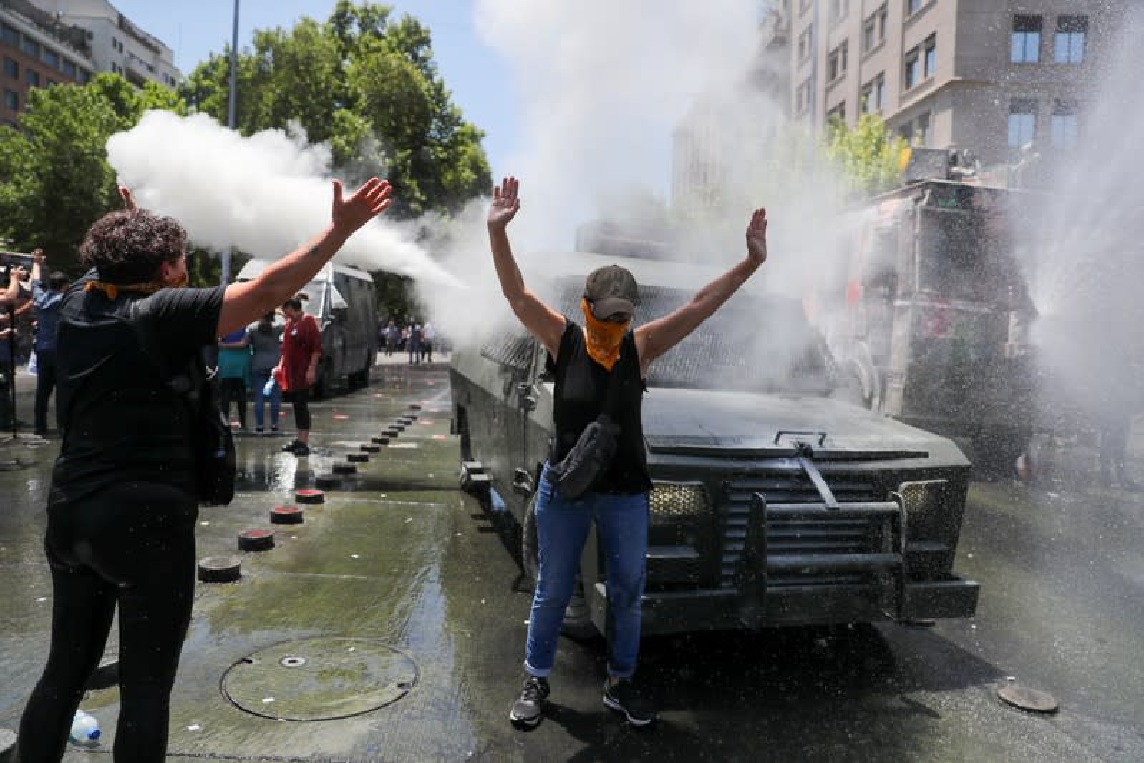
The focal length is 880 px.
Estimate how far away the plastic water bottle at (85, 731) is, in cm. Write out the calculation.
Edges: (85, 711), (85, 747)
Actual span ≈ 12.6 cm
Span in the image = 747 - 711 = 36 px
Distance from the camera = focal length · actual span / span in the image = 880 · 12.6 / 36 = 308.0 cm
